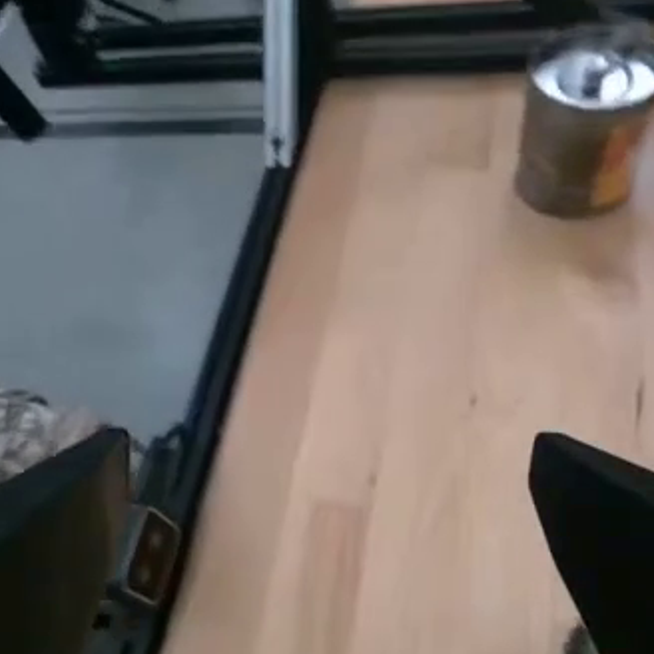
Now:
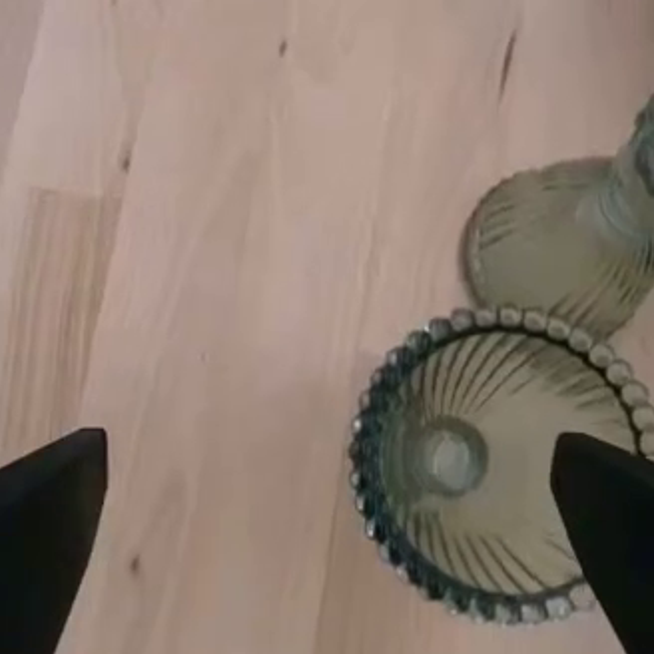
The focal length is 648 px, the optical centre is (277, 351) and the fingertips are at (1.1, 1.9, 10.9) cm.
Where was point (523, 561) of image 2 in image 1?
out of view
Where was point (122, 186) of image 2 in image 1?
[370, 497]
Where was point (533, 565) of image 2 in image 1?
out of view
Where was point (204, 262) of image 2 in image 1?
[430, 551]
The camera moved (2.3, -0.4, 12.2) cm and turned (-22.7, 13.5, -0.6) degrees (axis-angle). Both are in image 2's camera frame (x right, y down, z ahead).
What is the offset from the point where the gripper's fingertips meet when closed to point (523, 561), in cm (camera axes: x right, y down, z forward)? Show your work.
Same point in image 1: out of view, so can't triangulate
Estimated depth ≈ 14.7 cm
Right of the camera = (x − centre x) × depth / focal length = (523 − 277) × 14.7 / 648 = 5.6 cm
Down from the camera = (y − centre y) × depth / focal length = (561 − 351) × 14.7 / 648 = 4.8 cm
Offset = (right, down, depth) − fingertips = (5.6, 4.8, 14.7) − (1.1, 1.9, 10.9) = (4.5, 2.9, 3.8) cm
Between the fingers? no
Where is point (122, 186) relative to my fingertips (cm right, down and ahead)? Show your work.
Same point in image 1: (370, 497)
Lens distortion: small
With the camera's turn undone = (370, 497) rotated by (22.7, -13.5, 0.6) degrees = (214, 236)
Parallax in x = 214 − 122 = 92 px
Pixels from centre = 214 − 277 = -63 px
Depth = (focal length × move right − pixels from centre × move ahead) / parallax = (648 × 2.3 − (-63) × 12.2) / 92 = (1490.4 − (-768.6)) / 92 = 2259 / 92 = 24.6 cm
Right of the camera = (x − centre x) × depth / focal length = (122 − 277) × 24.6 / 648 = -5.9 cm
Down from the camera = (y − centre y) × depth / focal length = (186 − 351) × 24.6 / 648 = -6.3 cm
Offset = (right, down, depth) − fingertips = (-5.9, -6.3, 24.6) − (1.1, 1.9, 10.9) = (-7.0, -8.2, 13.7) cm
Between the fingers? no
